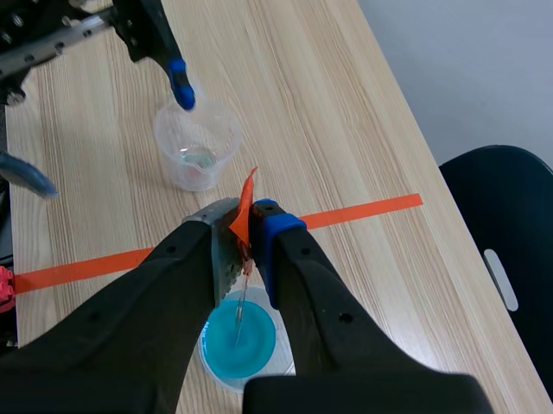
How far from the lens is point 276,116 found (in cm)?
52.0

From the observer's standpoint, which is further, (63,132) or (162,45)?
(63,132)

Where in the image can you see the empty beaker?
(197, 142)

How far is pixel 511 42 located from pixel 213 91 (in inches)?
29.40

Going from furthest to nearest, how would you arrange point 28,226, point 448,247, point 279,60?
point 279,60 > point 448,247 > point 28,226

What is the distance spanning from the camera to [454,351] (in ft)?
1.514

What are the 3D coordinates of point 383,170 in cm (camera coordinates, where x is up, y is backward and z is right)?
(5.5, -53.9, 16.2)

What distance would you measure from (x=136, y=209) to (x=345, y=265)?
28.0 cm

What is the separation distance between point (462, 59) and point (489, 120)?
22.5 centimetres

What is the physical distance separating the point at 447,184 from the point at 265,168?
35.6cm

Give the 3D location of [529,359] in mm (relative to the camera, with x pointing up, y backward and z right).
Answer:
(-228, -491, 365)

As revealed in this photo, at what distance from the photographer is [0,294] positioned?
32.6cm

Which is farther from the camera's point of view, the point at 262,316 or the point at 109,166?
the point at 109,166

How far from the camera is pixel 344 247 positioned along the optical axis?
0.471 meters

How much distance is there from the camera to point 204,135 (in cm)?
47.2

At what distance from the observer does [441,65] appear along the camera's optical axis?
912 mm

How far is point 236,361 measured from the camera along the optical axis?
369 millimetres

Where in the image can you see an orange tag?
(244, 211)

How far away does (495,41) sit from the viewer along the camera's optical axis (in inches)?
31.87
